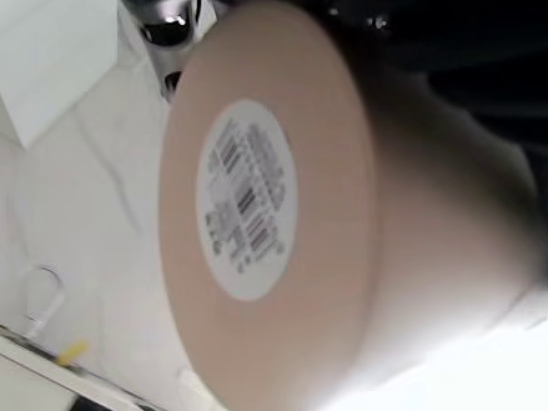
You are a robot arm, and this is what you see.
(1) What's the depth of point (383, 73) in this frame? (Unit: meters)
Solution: 0.064 meters.
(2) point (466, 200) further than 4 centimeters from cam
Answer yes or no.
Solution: Yes.
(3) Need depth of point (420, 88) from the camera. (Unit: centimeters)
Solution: 6.6 centimeters.
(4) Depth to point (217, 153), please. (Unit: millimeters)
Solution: 95 millimeters.
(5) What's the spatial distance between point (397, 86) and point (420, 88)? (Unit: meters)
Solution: 0.005 meters.
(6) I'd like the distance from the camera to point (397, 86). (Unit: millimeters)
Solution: 65 millimeters.
